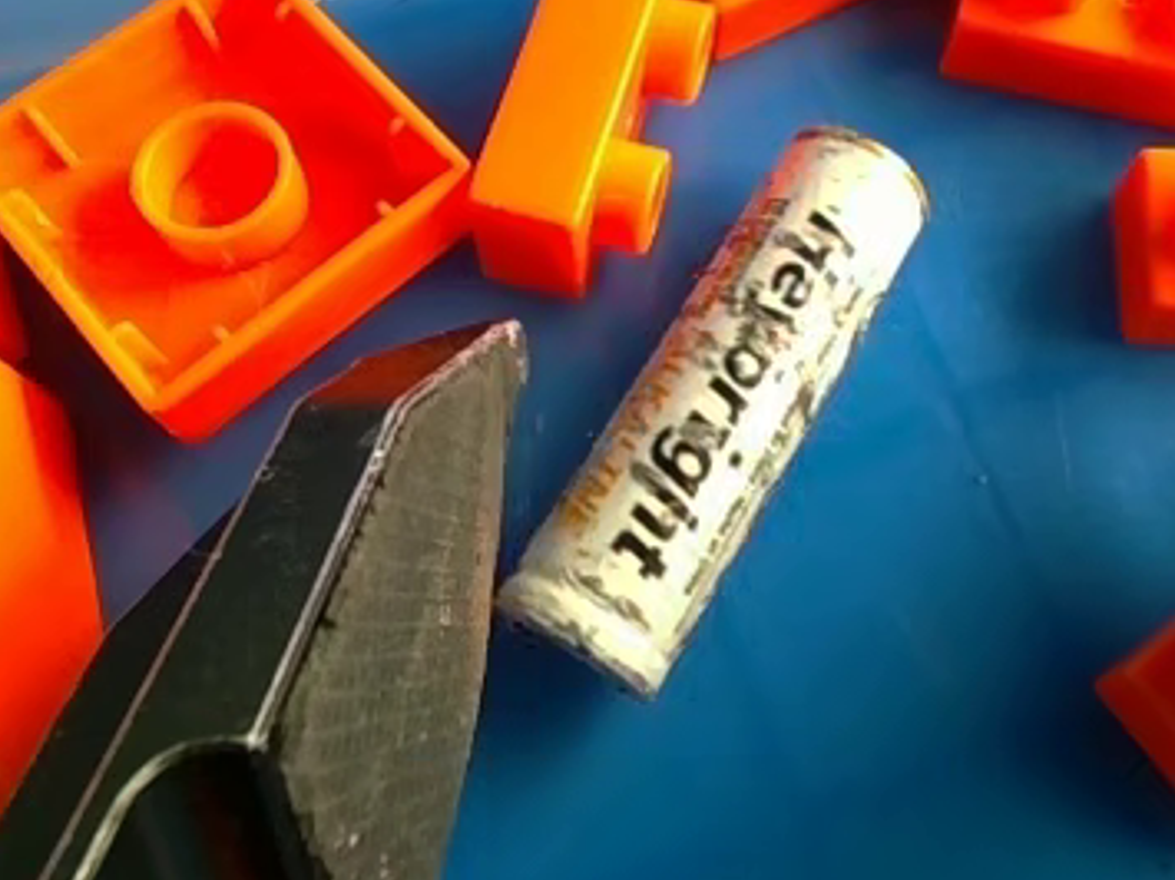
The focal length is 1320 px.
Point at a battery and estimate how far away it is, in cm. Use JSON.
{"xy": [613, 577], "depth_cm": 9.8}
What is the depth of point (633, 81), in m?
0.118
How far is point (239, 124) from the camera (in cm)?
10.8
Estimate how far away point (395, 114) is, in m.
0.111
